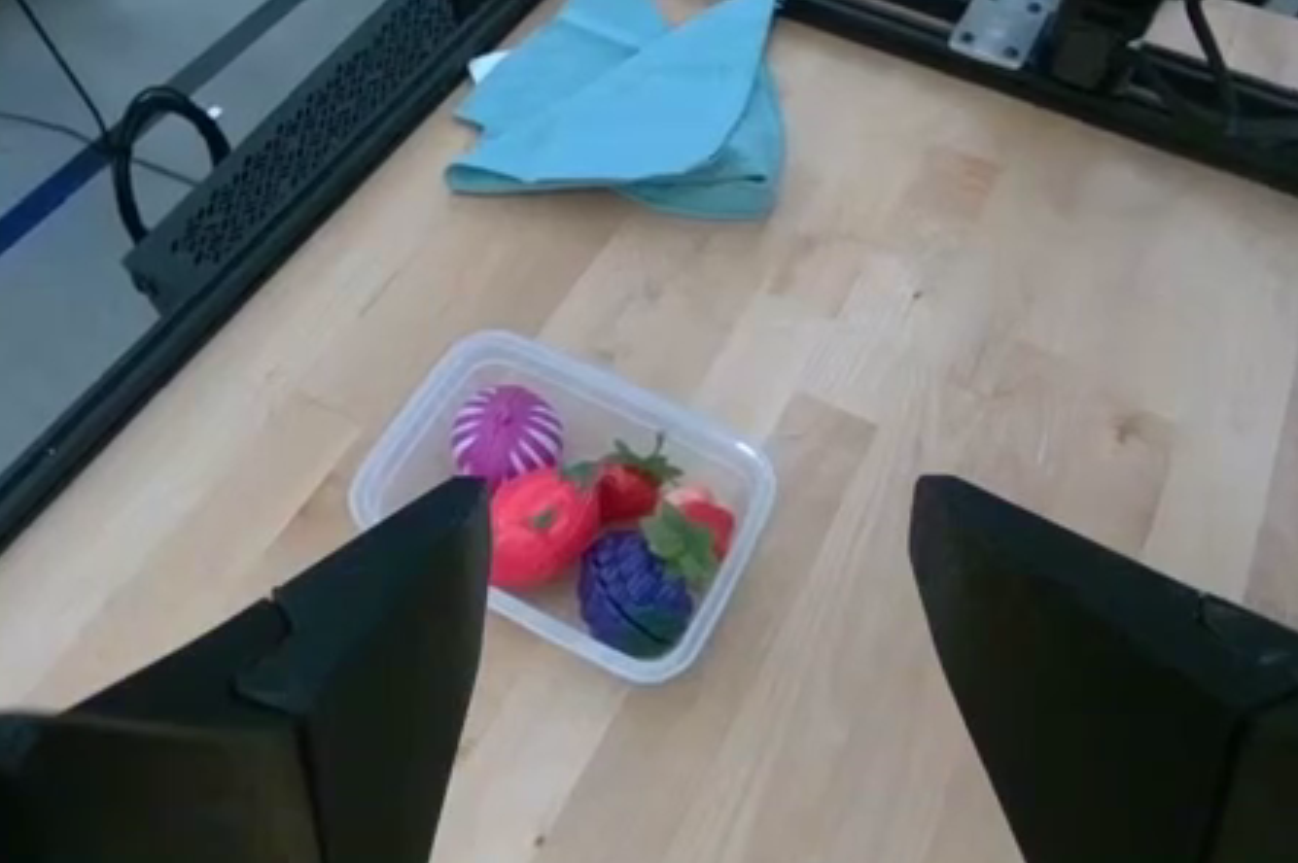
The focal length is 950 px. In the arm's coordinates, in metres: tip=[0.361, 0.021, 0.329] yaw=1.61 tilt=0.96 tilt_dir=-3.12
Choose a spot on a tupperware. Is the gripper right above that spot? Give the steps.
Tupperware: at (561, 514)
Where the gripper would land: below the image
Error right in the image: about -0.032 m
Error up in the image: about 0.138 m
Image right, in the arm's axes = (cos(yaw), sin(yaw)) = (cos(1.61), sin(1.61)) = (-0.039, 0.999)
Image up, in the arm's axes = (-sin(yaw), cos(yaw)) = (-0.999, -0.039)
Move = error right * image right + error up * image up = -0.032 * (-0.039, 0.999) + 0.138 * (-0.999, -0.039) = (-0.137, -0.037) m
New position = tip + move = (0.361, 0.021) + (-0.137, -0.037) = (0.224, -0.016) m
Length of the move = sqrt((-0.137)^2 + (-0.037)^2) = 0.142 m
Lined up (within 0.02 m)? 0.142 >= 0.02, so no
